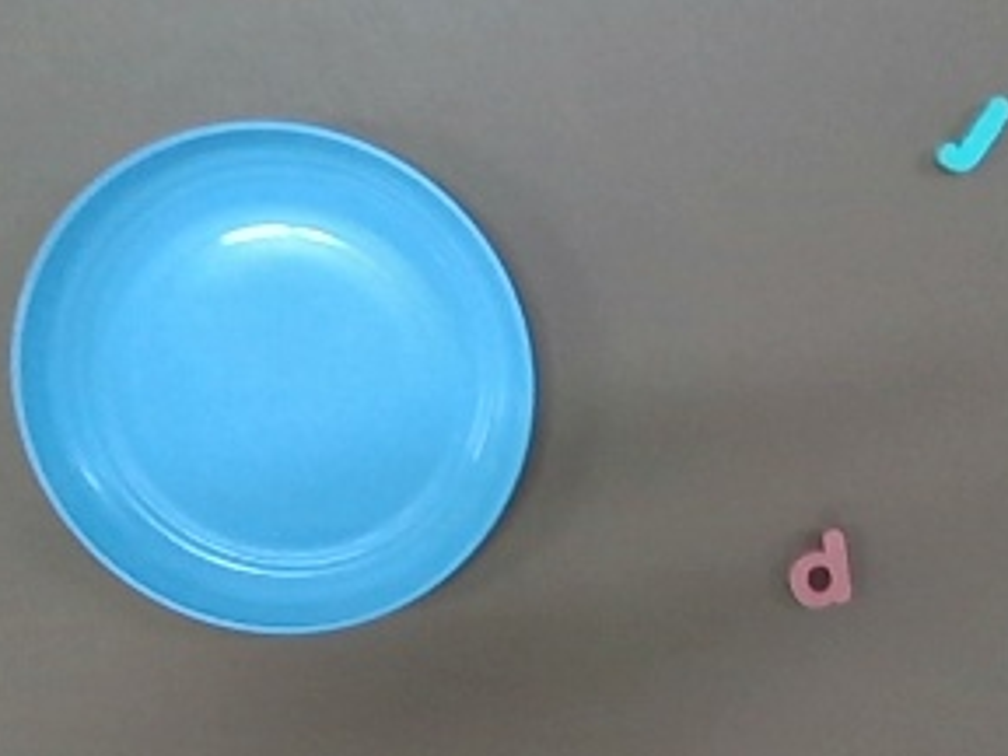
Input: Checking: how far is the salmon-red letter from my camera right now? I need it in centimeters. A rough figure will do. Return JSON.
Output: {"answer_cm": 56}
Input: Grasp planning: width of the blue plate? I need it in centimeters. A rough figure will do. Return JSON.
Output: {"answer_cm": 20}
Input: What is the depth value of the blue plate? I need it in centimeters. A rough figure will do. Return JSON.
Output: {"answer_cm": 53}
